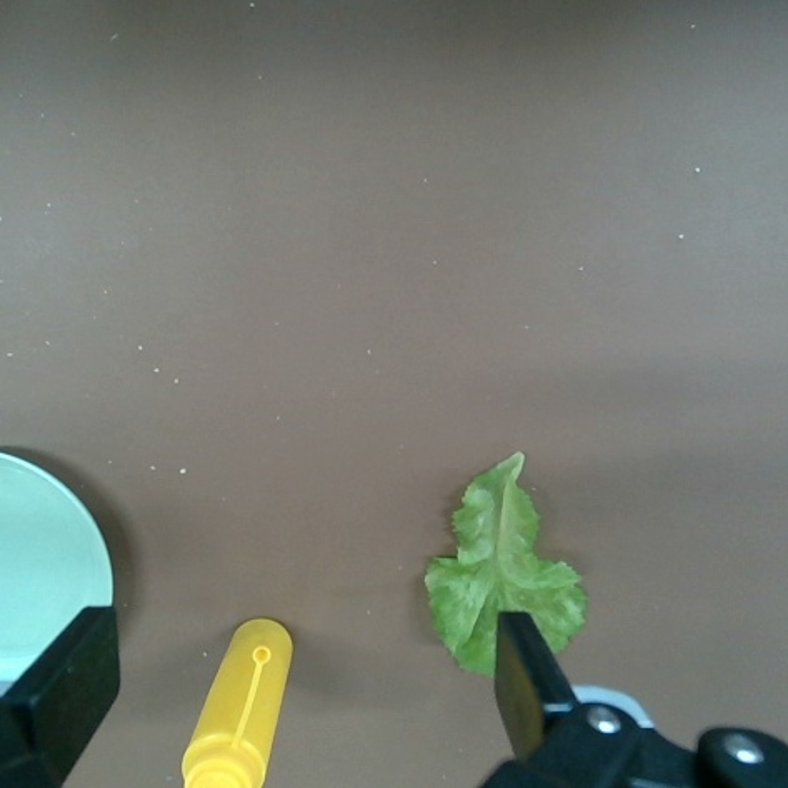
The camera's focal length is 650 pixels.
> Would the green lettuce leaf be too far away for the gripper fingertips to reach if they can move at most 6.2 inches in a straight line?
Yes
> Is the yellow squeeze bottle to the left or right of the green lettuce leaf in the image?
Left
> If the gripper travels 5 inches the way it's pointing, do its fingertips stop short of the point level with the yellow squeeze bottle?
Yes
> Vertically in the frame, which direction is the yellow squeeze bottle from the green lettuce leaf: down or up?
Down
